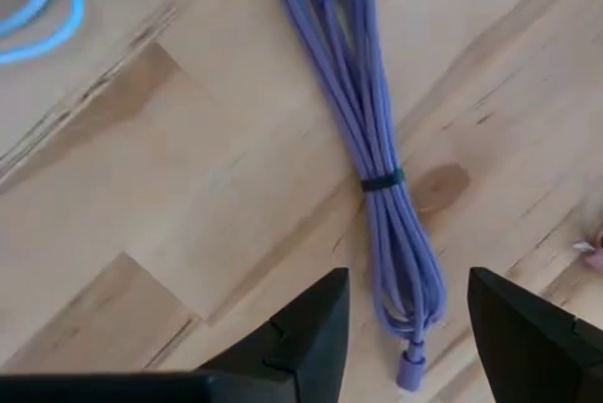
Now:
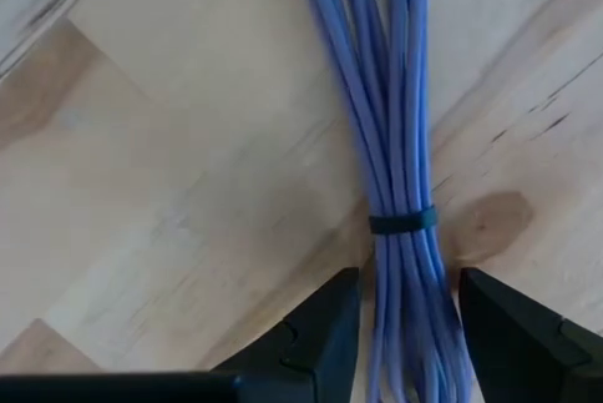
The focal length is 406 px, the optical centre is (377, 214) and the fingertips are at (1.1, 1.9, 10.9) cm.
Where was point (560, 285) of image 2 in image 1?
[488, 229]
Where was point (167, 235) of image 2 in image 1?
[218, 191]
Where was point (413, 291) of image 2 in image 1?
[397, 230]
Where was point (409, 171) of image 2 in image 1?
[386, 149]
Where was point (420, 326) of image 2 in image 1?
[406, 254]
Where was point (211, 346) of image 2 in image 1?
[246, 273]
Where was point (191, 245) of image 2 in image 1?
[232, 201]
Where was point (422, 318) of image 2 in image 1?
[407, 249]
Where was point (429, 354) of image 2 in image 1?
[414, 274]
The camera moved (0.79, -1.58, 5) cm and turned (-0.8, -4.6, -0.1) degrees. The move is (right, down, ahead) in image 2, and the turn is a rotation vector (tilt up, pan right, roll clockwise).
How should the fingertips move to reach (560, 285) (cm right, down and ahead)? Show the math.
Same point in image 1: (488, 229)
Lens distortion: small
Without the rotation = (488, 229) rotated by (0.8, 4.6, 0.1) degrees = (524, 224)
Disparity in y = 224 − 285 = -61 px
Pixels from centre = 224 − 214 = 10 px
Depth = (focal length × move down − pixels from centre × move ahead) / disparity = (406 × (-1.58) − 10 × 5) / (-61) = (-641.48 − 50) / (-61) = -691.48 / (-61) = 11.3 cm
Right of the camera = (x − centre x) × depth / focal length = (560 − 377) × 11.3 / 406 = 5.1 cm
Down from the camera = (y − centre y) × depth / focal length = (285 − 214) × 11.3 / 406 = 2.0 cm
From the fingertips = (right, down, depth) − fingertips = (5.1, 2.0, 11.3) − (1.1, 1.9, 10.9) = (4.0, 0.1, 0.4) cm
Would closing now pinch that exact spot? maybe
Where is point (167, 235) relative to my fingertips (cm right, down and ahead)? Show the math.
Same point in image 1: (218, 191)
Lens distortion: small
Without the rotation = (218, 191) rotated by (0.8, 4.6, 0.1) degrees = (254, 186)
Disparity in x = 254 − 167 = 87 px
Pixels from centre = 254 − 377 = -123 px
Depth = (focal length × move right − pixels from centre × move ahead) / disparity = (406 × 0.79 − (-123) × 5) / 87 = (320.74 − (-615)) / 87 = 935.74 / 87 = 10.8 cm
Right of the camera = (x − centre x) × depth / focal length = (167 − 377) × 10.8 / 406 = -5.6 cm
Down from the camera = (y − centre y) × depth / focal length = (235 − 214) × 10.8 / 406 = 0.6 cm
From the fingertips = (right, down, depth) − fingertips = (-5.6, 0.6, 10.8) − (1.1, 1.9, 10.9) = (-6.7, -1.3, -0.1) cm
Would closing now pinch that exact spot? no
